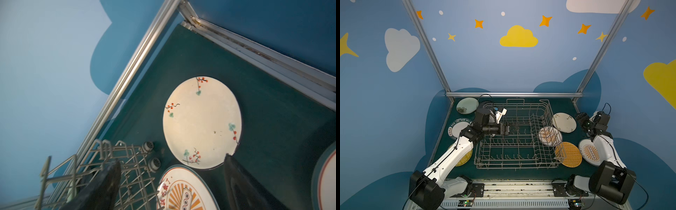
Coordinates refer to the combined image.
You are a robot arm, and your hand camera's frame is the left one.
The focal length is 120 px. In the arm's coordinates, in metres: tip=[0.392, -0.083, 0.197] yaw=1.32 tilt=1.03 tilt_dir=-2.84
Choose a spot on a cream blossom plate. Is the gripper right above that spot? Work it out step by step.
Cream blossom plate: pixel (202, 123)
Going straight down, the gripper lands at: (228, 150)
Offset right in the image ≈ -0.053 m
Offset up in the image ≈ 0.053 m
Image right, in the arm's axes = (cos(yaw), sin(yaw)) = (cos(1.32), sin(1.32)) = (0.248, 0.969)
Image up, in the arm's axes = (-sin(yaw), cos(yaw)) = (-0.969, 0.248)
Move = offset right · image right + offset up · image up = -0.053 · (0.248, 0.969) + 0.053 · (-0.969, 0.248) = (-0.065, -0.038) m
Goal = tip + move = (0.392, -0.083) + (-0.065, -0.038) = (0.327, -0.121) m
Length of the move = √((-0.065)² + (-0.038)²) = 0.075 m
Lined up (within 0.02 m)? 0.075 ≥ 0.02, so no
